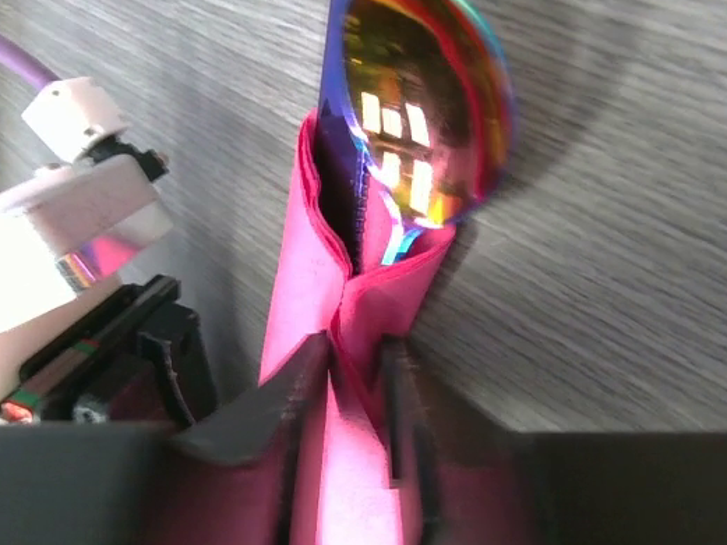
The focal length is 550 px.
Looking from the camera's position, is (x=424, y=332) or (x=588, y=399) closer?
(x=588, y=399)

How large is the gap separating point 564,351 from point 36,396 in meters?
0.136

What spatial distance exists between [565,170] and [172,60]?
136mm

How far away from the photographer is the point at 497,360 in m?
0.131

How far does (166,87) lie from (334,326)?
110 mm

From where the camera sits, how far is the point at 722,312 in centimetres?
9.5

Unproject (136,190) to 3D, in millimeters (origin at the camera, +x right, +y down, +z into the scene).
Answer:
(-59, -21, 142)

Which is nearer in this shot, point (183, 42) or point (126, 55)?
point (183, 42)

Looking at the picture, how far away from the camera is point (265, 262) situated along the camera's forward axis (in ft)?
0.594

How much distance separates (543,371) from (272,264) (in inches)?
3.68

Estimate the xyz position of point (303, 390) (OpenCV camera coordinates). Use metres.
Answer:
(-0.011, 0.023, 0.104)

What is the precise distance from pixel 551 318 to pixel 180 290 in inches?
6.34

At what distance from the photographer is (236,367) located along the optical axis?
0.217 m

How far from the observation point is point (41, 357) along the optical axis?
6.18 inches

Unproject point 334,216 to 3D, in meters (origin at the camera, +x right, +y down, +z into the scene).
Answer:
(-0.007, -0.014, 0.140)

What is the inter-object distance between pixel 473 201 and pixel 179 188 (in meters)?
0.134

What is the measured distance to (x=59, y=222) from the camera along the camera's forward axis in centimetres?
12.3

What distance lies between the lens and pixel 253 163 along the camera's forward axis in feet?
0.554

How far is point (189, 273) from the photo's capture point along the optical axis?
0.219 metres

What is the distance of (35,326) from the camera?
0.510 ft

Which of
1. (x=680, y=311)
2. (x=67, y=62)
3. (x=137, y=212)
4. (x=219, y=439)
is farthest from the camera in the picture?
(x=67, y=62)

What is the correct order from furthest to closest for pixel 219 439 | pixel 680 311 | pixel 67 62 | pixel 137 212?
pixel 67 62 > pixel 137 212 > pixel 680 311 > pixel 219 439
